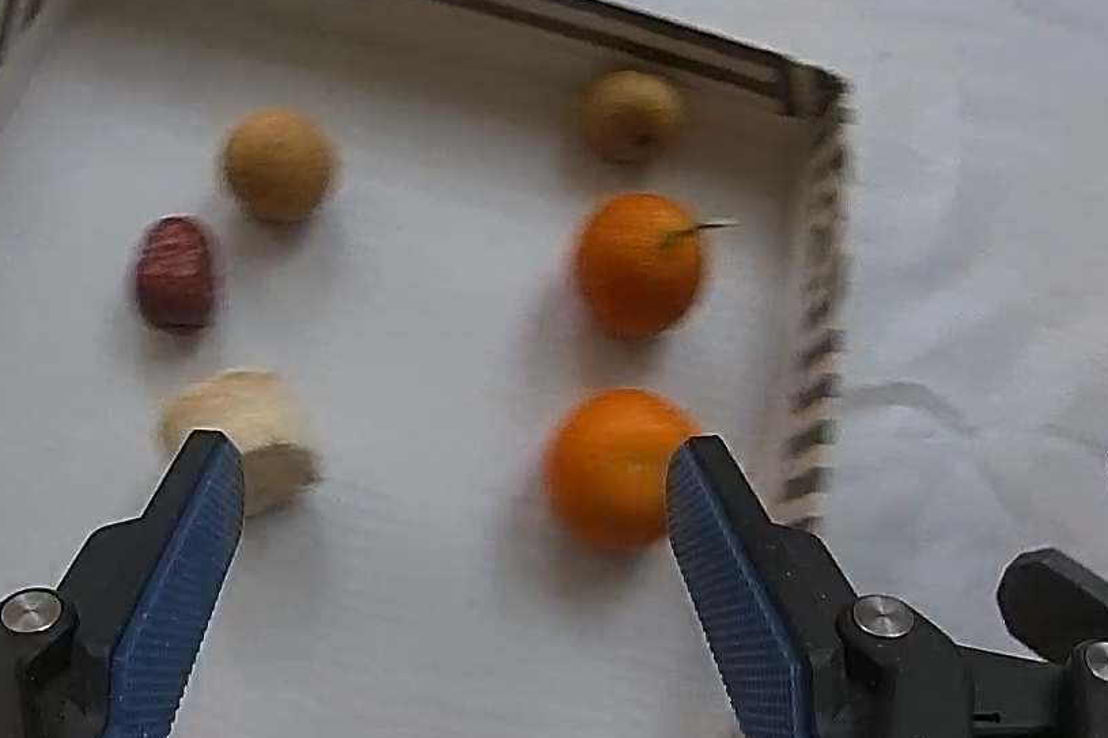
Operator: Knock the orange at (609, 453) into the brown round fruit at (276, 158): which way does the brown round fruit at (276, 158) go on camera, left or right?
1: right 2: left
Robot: 2
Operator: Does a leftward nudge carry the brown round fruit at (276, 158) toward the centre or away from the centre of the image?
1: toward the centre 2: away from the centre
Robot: 2
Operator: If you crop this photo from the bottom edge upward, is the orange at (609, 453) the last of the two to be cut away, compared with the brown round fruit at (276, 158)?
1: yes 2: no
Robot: 2
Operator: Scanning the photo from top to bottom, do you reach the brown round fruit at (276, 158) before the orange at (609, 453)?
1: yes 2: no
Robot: 1
